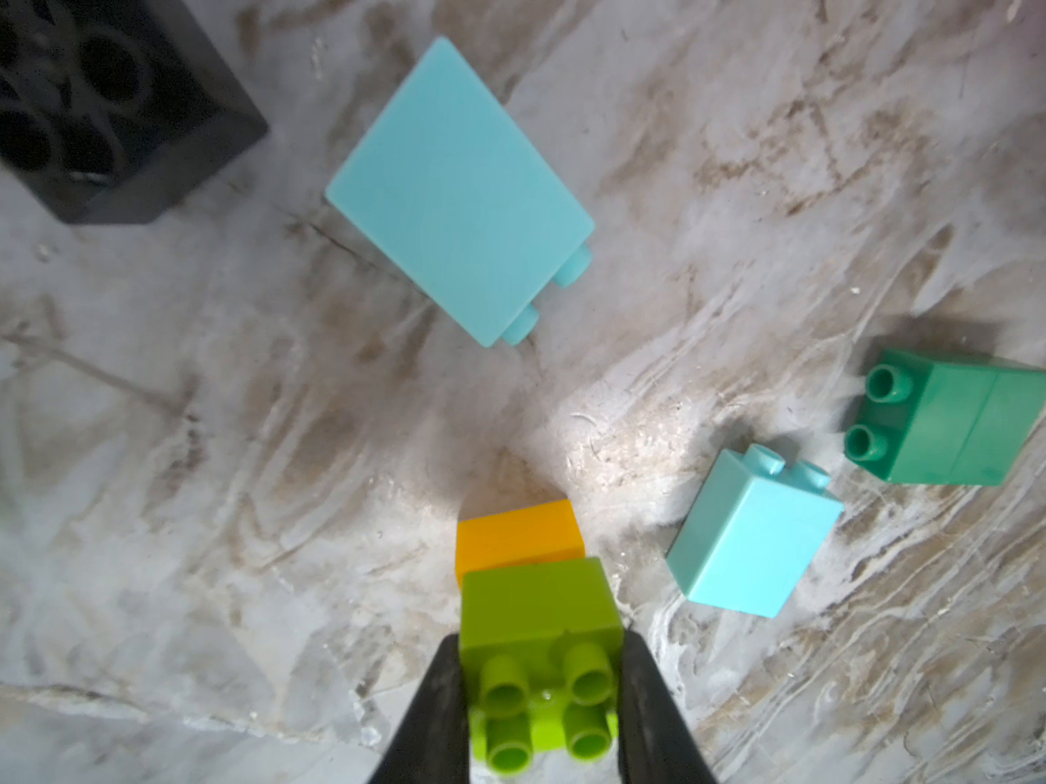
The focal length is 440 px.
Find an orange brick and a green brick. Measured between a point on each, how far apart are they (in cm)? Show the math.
Orange brick: pixel (535, 534), depth ≈ 11.0 cm
Green brick: pixel (950, 409), depth ≈ 11.2 cm
Difference in the image plane ≈ 11.0 cm
Depth difference = 11.2 − 11.0 = 0.2 cm
Straight-line distance = √(difference in the image plane² + depth difference²) = √(11.0² + 0.2²) = 11.0 cm
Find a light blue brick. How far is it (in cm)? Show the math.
Location: (762, 515)
Opposite edges: (716, 605), (788, 467)
Apparent size = √((788 − 716)² + (605 − 467)²) = 156 px
True size ≈ 4.1 cm
Depth = focal length × true size / apparent size = 440 × 4.1 / 156 = 11.6 cm
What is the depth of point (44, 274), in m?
0.087
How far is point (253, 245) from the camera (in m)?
0.090
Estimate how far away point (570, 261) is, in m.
0.088
